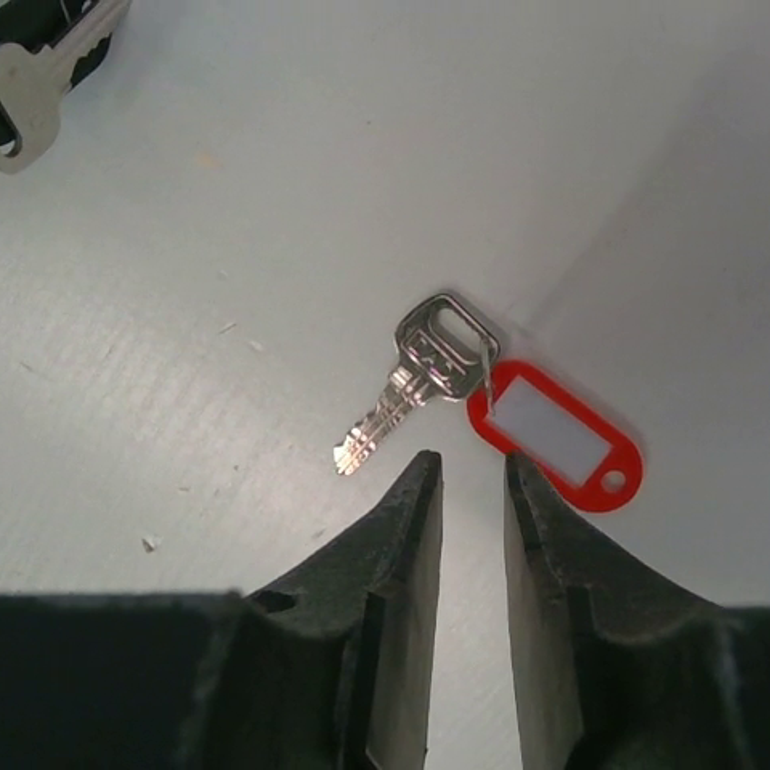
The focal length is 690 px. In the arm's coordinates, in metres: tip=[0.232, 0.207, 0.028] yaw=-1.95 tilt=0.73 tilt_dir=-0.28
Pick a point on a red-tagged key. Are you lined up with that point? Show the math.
Red-tagged key: pixel (432, 352)
Spot straight below the gripper: (479, 436)
Error right in the picture ≈ -0.012 m
Error up in the picture ≈ 0.021 m
Picture right, in the arm's axes = (cos(yaw), sin(yaw)) = (cos(-1.95), sin(-1.95)) = (-0.370, -0.929)
Picture up, in the arm's axes = (-sin(yaw), cos(yaw)) = (0.929, -0.370)
Move = error right × picture right + error up × picture up = -0.012 × (-0.370, -0.929) + 0.021 × (0.929, -0.370) = (0.024, 0.003) m
Goal = tip + move = (0.232, 0.207) + (0.024, 0.003) = (0.256, 0.210) m
Length of the move = √(0.024² + 0.003²) = 0.024 m
Lined up (within 0.02 m)? 0.024 ≥ 0.02, so no
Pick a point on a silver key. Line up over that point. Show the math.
Silver key: pixel (18, 105)
Spot straight below the gripper: (479, 436)
Error right in the picture ≈ -0.095 m
Error up in the picture ≈ 0.075 m
Picture right, in the arm's axes = (cos(yaw), sin(yaw)) = (cos(-1.95), sin(-1.95)) = (-0.370, -0.929)
Picture up, in the arm's axes = (-sin(yaw), cos(yaw)) = (0.929, -0.370)
Move = error right × picture right + error up × picture up = -0.095 × (-0.370, -0.929) + 0.075 × (0.929, -0.370) = (0.105, 0.061) m
Goal = tip + move = (0.232, 0.207) + (0.105, 0.061) = (0.337, 0.268) m
Length of the move = √(0.105² + 0.061²) = 0.121 m
Lined up before moving (within 0.02 m)? 0.121 ≥ 0.02, so no
